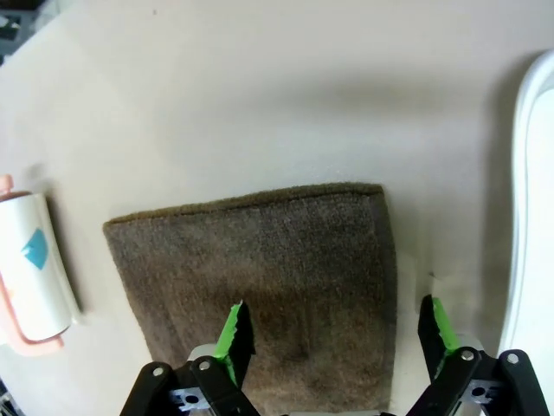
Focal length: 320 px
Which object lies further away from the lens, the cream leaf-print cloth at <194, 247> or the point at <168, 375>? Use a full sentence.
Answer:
I'd need a view that shows the cream leaf-print cloth, and this one doesn't.
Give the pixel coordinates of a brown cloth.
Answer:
<259, 260>
